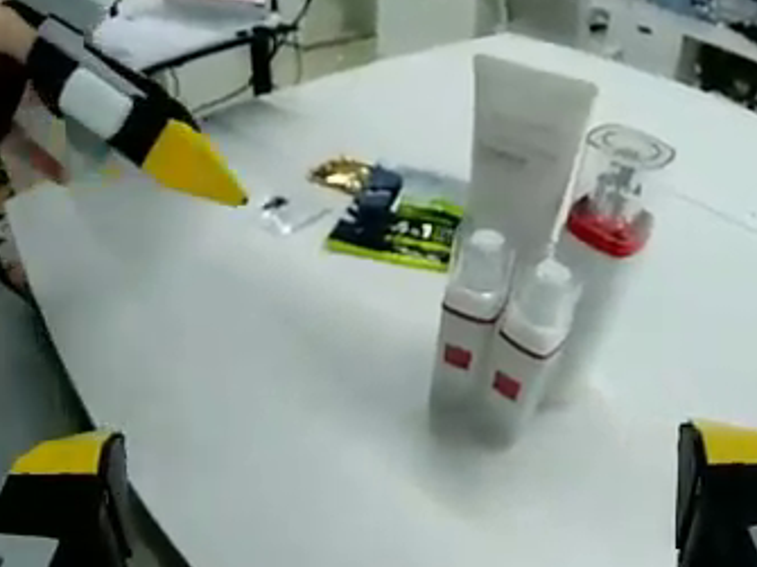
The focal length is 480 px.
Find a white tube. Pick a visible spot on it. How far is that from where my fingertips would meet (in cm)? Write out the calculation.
Where the fingertips would meet: pixel (440, 421), depth ≈ 12.8 cm
White tube: pixel (532, 111), depth ≈ 21.2 cm
Ahead = object depth − fingertip depth = 21.2 − 12.8 = 8.4 cm
Right of the fingertips ≈ 4.9 cm
Down from the fingertips ≈ -10.8 cm
Total distance = √(ahead² + right² + down²) = √(8.4² + 4.9² + (-10.8)²) = 14.5 cm
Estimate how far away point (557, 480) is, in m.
0.23
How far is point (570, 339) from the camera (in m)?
0.24
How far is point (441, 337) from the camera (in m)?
0.24
